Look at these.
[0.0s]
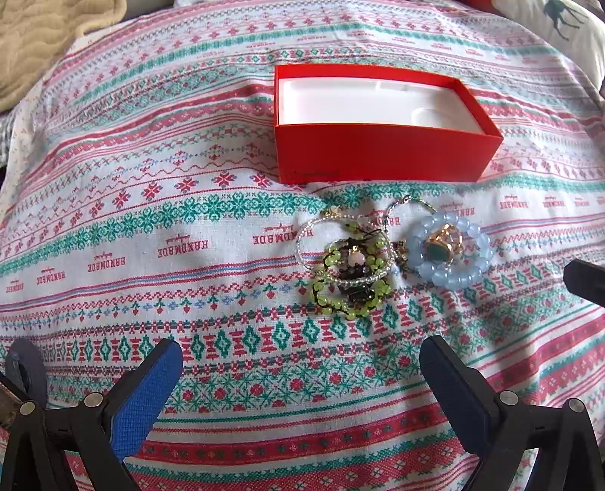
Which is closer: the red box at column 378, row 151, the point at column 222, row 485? the point at column 222, row 485
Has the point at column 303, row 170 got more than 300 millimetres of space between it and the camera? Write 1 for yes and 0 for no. 0
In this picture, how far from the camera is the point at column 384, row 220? 192 millimetres
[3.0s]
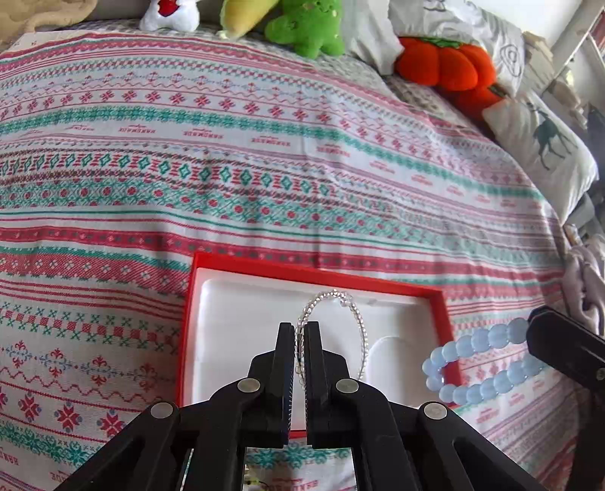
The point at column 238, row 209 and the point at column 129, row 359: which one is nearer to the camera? the point at column 129, row 359
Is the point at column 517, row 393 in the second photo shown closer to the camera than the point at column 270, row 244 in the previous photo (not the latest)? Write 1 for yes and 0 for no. 0
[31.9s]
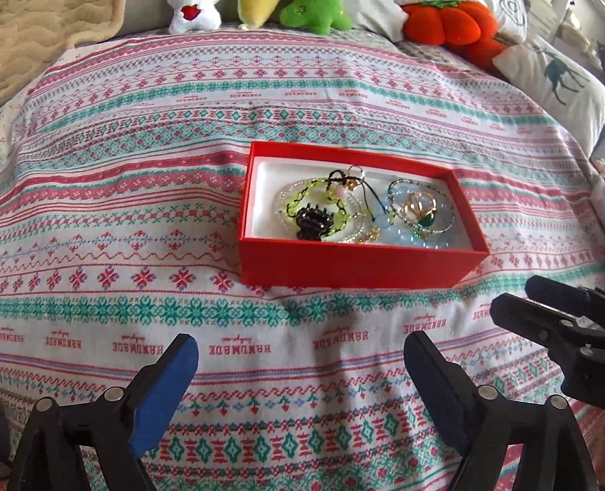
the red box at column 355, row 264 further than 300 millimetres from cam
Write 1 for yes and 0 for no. 0
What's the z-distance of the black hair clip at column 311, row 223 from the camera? 171 millimetres
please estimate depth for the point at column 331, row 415 158 millimetres
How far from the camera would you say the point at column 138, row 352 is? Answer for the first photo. 154 millimetres
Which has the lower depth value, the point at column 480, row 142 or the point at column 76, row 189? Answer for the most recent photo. the point at column 76, row 189
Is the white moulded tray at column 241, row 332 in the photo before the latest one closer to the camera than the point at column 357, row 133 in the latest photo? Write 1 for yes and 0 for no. 1
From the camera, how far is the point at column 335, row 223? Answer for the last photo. 190 millimetres
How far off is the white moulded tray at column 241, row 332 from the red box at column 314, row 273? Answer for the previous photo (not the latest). 55 millimetres
